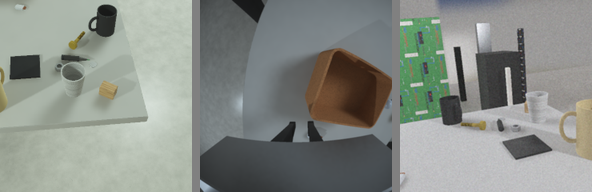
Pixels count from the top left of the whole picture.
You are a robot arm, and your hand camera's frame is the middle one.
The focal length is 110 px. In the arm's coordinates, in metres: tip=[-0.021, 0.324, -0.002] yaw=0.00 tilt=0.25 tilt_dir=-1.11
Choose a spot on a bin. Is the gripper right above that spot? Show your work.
Bin: pixel (347, 90)
Spot straight below the gripper: (298, 104)
Error right in the picture ≈ 0.107 m
Error up in the picture ≈ 0.027 m
Picture right, in the arm's axes = (cos(yaw), sin(yaw)) = (cos(0.00), sin(0.00)) = (1.000, 0.000)
Picture up, in the arm's axes = (-sin(yaw), cos(yaw)) = (0.000, 1.000)
Move = error right * picture right + error up * picture up = 0.107 * (1.000, 0.000) + 0.027 * (0.000, 1.000) = (0.107, 0.027) m
Goal = tip + move = (-0.021, 0.324) + (0.107, 0.027) = (0.086, 0.351) m
Distance to move = sqrt(0.107^2 + 0.027^2) = 0.110 m
Lined up (within 0.02 m)? 0.110 >= 0.02, so no
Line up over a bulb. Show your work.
Bulb: pixel (389, 103)
Spot straight below the gripper: (298, 104)
Error right in the picture ≈ 0.243 m
Error up in the picture ≈ -0.012 m
Picture right, in the arm's axes = (cos(yaw), sin(yaw)) = (cos(0.00), sin(0.00)) = (1.000, 0.000)
Picture up, in the arm's axes = (-sin(yaw), cos(yaw)) = (0.000, 1.000)
Move = error right * picture right + error up * picture up = 0.243 * (1.000, 0.000) + (-0.012) * (0.000, 1.000) = (0.243, -0.012) m
Goal = tip + move = (-0.021, 0.324) + (0.243, -0.012) = (0.222, 0.312) m
Distance to move = sqrt(0.243^2 + (-0.012)^2) = 0.243 m
Lined up before moving (within 0.02 m)? 0.243 >= 0.02, so no
